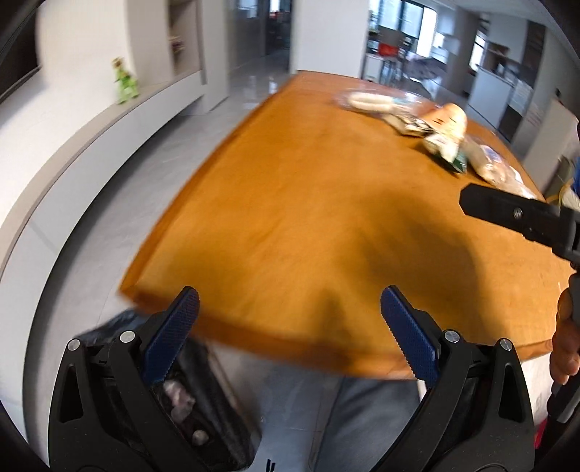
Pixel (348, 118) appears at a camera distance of 32.6 centimetres.
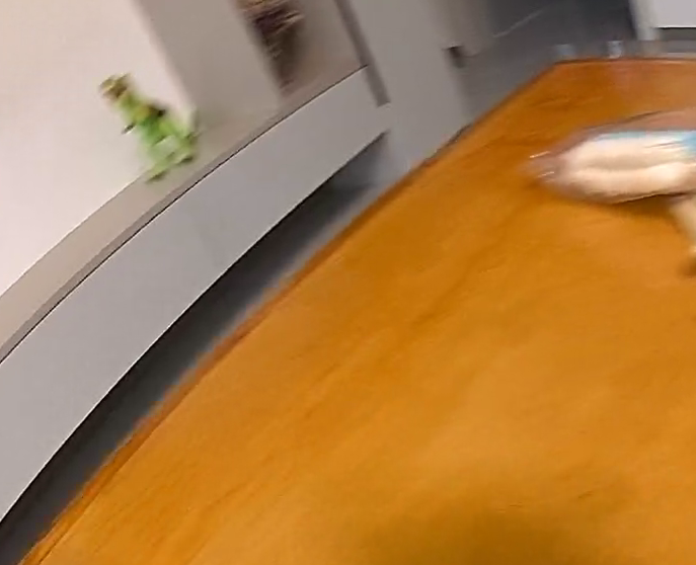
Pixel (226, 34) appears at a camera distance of 121.9 centimetres.
